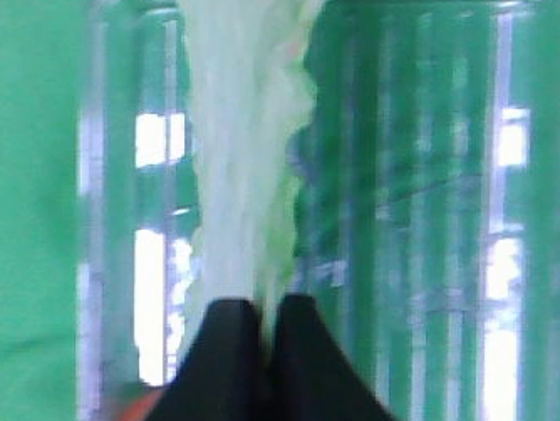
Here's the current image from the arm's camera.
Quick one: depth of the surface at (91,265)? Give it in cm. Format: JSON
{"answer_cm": 24.8}
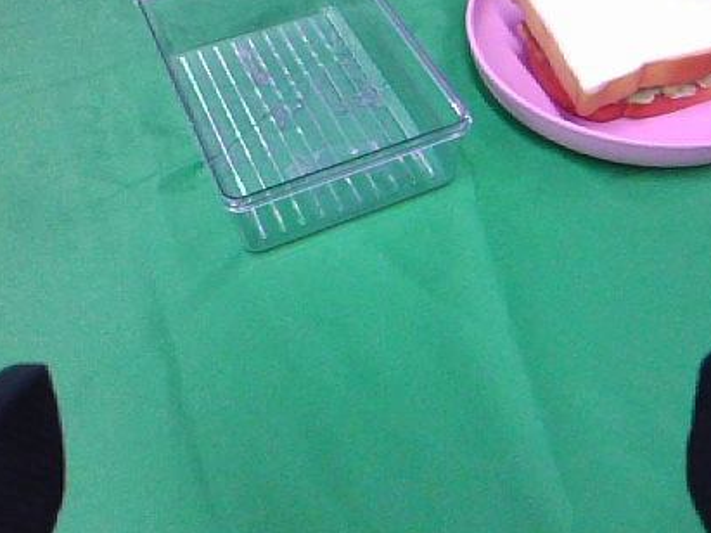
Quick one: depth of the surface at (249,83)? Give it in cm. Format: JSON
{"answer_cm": 51.9}
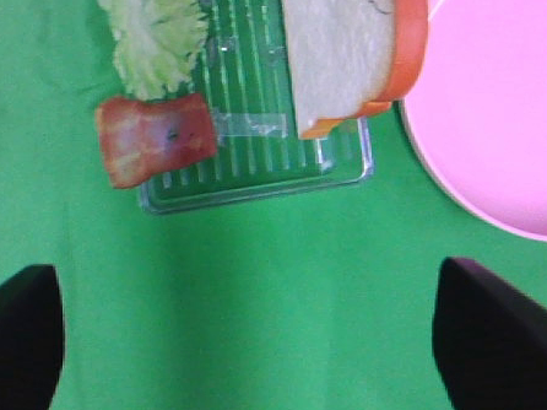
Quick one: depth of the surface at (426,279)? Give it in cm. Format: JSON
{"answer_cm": 41.1}
